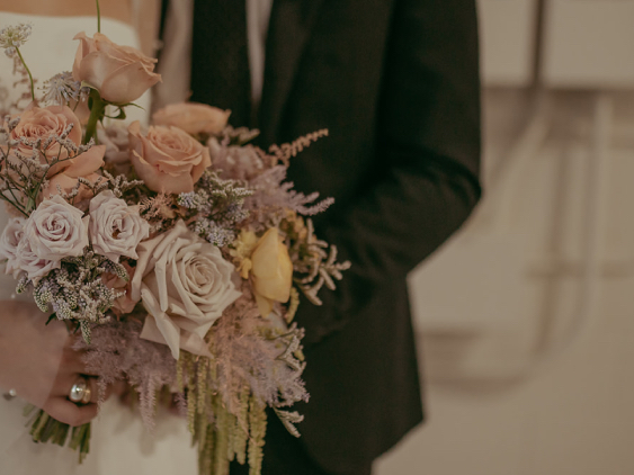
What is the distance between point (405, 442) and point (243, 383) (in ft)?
3.39

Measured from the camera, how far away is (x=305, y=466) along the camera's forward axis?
1082mm

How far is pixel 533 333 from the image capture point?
5.41ft

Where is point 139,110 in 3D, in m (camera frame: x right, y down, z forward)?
(-0.25, -0.18, 0.93)

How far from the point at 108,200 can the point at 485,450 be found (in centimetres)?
132

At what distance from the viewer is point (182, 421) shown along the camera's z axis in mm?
939

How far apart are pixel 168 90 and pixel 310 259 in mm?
431

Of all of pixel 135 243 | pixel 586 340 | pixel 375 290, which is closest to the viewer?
pixel 135 243

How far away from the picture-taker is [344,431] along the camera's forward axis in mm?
1077

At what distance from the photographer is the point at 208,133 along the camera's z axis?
2.71 ft

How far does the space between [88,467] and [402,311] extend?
1.81 ft

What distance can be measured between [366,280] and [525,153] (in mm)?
717

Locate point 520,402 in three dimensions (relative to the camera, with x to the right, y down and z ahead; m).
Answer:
(0.47, 0.38, 1.67)

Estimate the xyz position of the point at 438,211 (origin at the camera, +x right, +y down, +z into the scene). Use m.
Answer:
(0.18, -0.04, 1.02)

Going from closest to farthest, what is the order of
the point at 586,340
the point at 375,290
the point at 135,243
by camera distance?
the point at 135,243, the point at 375,290, the point at 586,340

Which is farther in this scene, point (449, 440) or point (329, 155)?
point (449, 440)

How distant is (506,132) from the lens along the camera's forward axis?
1559 mm

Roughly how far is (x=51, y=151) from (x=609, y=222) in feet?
4.39

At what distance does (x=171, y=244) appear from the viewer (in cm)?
67

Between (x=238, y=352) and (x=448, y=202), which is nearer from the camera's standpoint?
(x=238, y=352)

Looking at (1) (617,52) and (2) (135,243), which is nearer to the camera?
(2) (135,243)

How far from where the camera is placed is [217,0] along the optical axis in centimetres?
101

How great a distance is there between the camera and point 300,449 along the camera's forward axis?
1.07 meters
